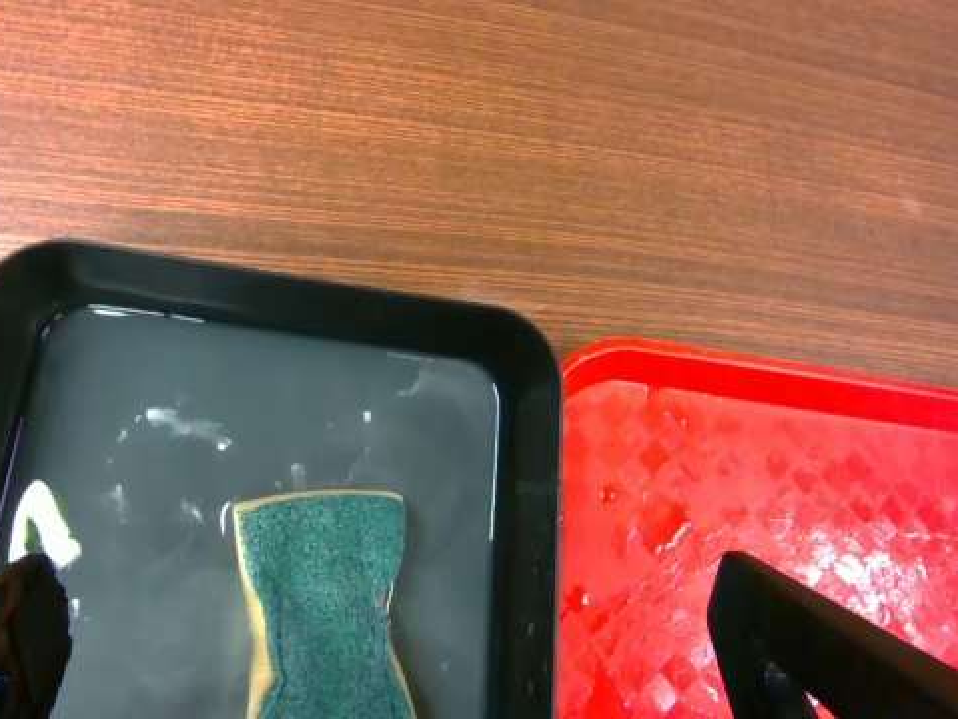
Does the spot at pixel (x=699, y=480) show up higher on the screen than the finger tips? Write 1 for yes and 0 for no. 1
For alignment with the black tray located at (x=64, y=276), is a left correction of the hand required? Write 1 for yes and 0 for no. 1
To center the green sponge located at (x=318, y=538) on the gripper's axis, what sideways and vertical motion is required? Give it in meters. 0.022 m to the left; 0.074 m down
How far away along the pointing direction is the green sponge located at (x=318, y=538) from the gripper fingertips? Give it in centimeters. Approx. 9.5 cm
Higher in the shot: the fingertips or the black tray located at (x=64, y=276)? The black tray located at (x=64, y=276)
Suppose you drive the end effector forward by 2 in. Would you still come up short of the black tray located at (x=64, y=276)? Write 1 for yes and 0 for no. 1
